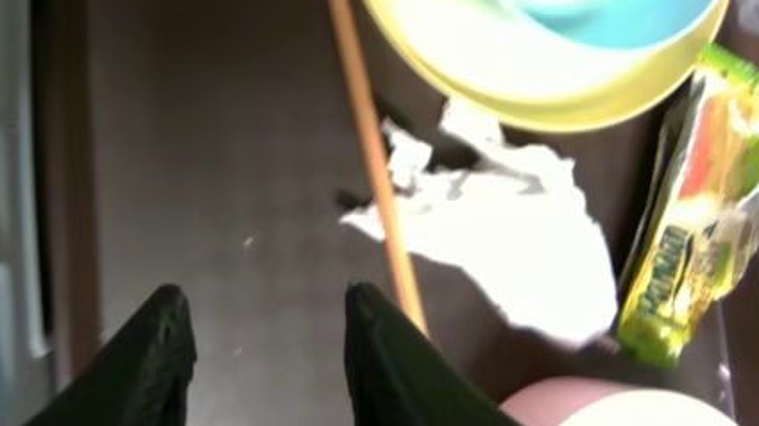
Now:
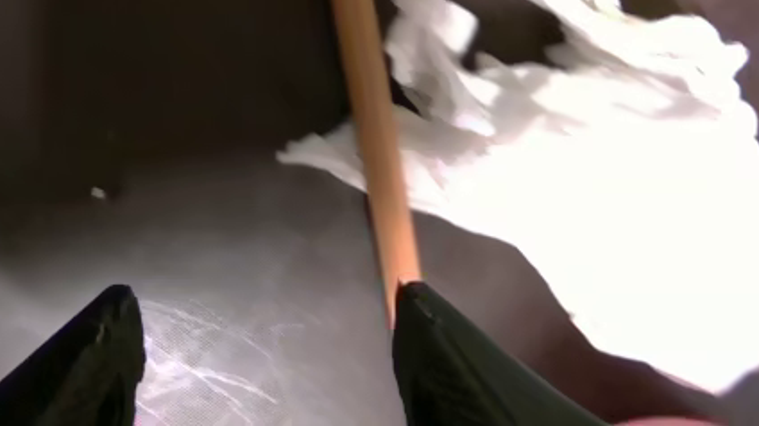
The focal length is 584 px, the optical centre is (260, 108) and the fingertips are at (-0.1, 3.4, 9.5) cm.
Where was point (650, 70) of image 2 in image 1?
[520, 171]
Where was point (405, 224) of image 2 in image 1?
[405, 260]
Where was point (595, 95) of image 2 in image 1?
[494, 185]
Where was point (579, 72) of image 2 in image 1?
[486, 174]
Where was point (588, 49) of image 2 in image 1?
[489, 162]
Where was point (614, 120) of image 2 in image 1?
[504, 198]
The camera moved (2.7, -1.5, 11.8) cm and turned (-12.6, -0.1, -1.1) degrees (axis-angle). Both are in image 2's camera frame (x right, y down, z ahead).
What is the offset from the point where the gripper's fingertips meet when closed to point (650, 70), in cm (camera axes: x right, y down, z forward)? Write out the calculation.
In image 1: (520, 171)
Lens distortion: small
With the camera's turn undone = (520, 171) rotated by (12.6, 0.1, 1.1) degrees = (521, 47)
Disparity in x = 521 - 650 = -129 px
Pixels from centre = 521 - 260 = 261 px
Depth = (focal length × move right - pixels from centre × move ahead) / disparity = (584 × 2.7 - 261 × 11.8) / (-129) = (1576.8 - 3079.8) / (-129) = -1503 / (-129) = 11.7 cm
Right of the camera ≈ 8.0 cm
Down from the camera ≈ -0.8 cm
Offset = (right, down, depth) - fingertips = (8.0, -0.8, 11.7) - (-0.1, 3.4, 9.5) = (8.1, -4.2, 2.2) cm
Would closing now pinch that exact spot? no
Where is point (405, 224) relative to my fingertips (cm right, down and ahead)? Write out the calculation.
In image 1: (405, 260)
Lens distortion: small
With the camera's turn undone = (405, 260) rotated by (12.6, 0.1, 1.1) degrees = (400, 131)
Disparity in y = 131 - 224 = -93 px
Pixels from centre = 131 - 108 = 23 px
Depth = (focal length × move down - pixels from centre × move ahead) / disparity = (584 × (-1.5) - 23 × 11.8) / (-93) = (-876 - 271.4) / (-93) = -1147.4 / (-93) = 12.3 cm
Right of the camera = (x - centre x) × depth / focal length = (405 - 260) × 12.3 / 584 = 3.1 cm
Down from the camera = (y - centre y) × depth / focal length = (224 - 108) × 12.3 / 584 = 2.4 cm
Offset = (right, down, depth) - fingertips = (3.1, 2.4, 12.3) - (-0.1, 3.4, 9.5) = (3.2, -1.0, 2.8) cm
Would closing now pinch that exact spot? no
